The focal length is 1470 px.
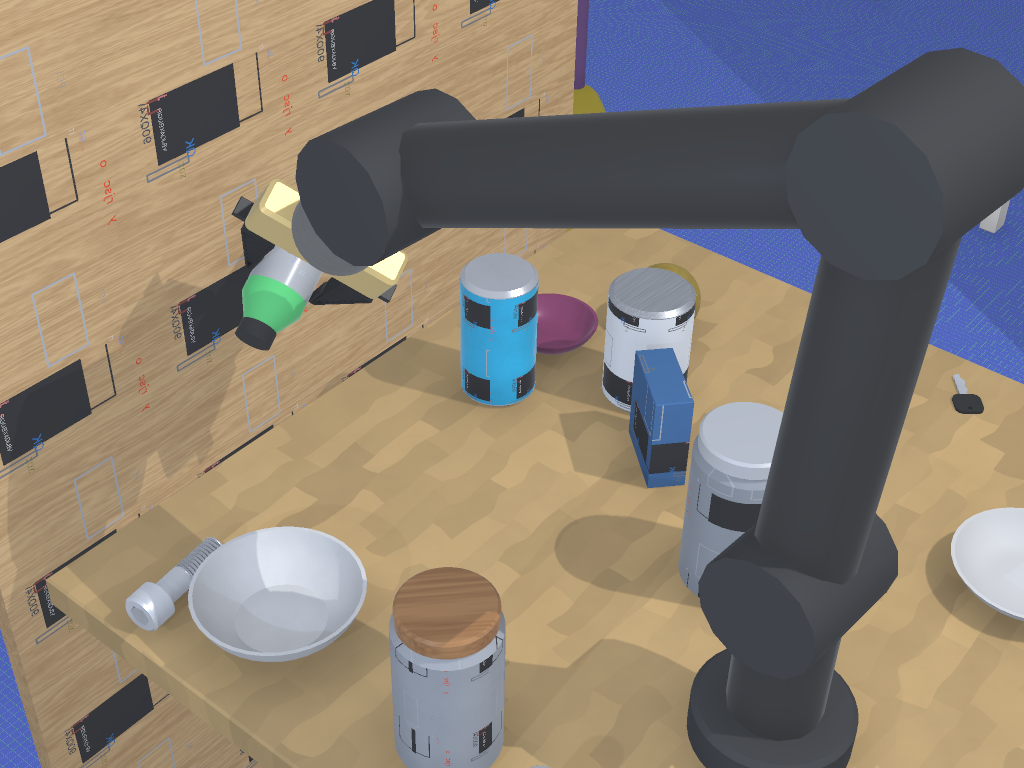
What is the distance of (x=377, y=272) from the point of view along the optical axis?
105.9 cm

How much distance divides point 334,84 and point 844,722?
0.65 m

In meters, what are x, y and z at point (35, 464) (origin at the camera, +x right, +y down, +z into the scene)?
(-0.369, 0.062, 1.134)

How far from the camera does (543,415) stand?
127.3 centimetres

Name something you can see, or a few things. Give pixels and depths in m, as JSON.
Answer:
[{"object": "key", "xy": [966, 399], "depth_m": 1.295}, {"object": "box", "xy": [660, 417], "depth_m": 1.155}]

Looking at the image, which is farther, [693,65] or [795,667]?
[693,65]

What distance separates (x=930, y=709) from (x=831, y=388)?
35.8cm

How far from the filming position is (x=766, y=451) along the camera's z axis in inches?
40.14

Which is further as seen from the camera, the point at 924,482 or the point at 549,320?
the point at 549,320

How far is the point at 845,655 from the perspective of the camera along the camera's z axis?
106.4 cm

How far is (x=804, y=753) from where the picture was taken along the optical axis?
0.95 meters

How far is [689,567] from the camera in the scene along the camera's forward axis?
43.06 inches

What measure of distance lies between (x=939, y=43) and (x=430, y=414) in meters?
2.46

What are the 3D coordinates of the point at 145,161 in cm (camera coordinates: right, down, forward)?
(-27.4, -16.6, 109.5)

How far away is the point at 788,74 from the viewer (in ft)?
10.54

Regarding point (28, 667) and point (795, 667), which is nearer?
point (795, 667)

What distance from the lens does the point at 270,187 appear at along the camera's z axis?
1.04 metres

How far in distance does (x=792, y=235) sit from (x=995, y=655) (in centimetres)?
170.7
